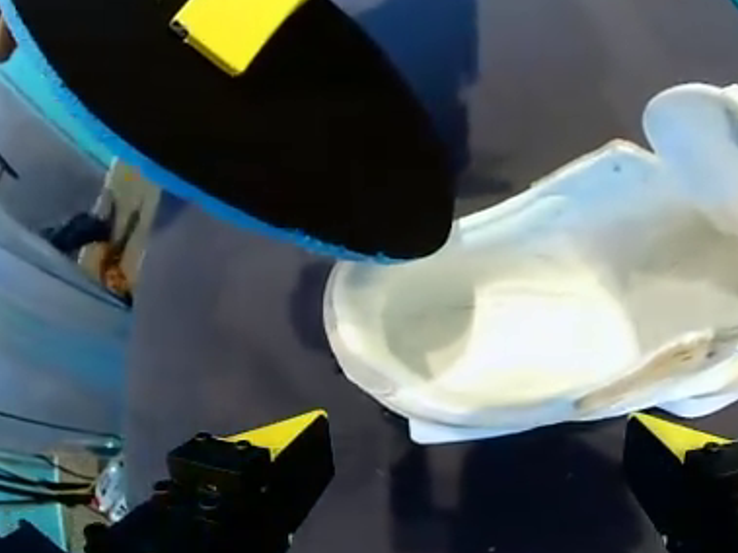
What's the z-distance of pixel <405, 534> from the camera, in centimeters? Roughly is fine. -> Roughly 20 centimeters from the viewpoint.
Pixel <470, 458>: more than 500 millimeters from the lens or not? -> no
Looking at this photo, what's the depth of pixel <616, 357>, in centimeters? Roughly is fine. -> The depth is 17 centimeters.
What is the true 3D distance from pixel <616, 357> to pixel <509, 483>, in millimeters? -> Just about 89 millimeters.
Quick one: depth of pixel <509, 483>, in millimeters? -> I'd estimate 191 millimeters.
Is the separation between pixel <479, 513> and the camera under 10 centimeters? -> no
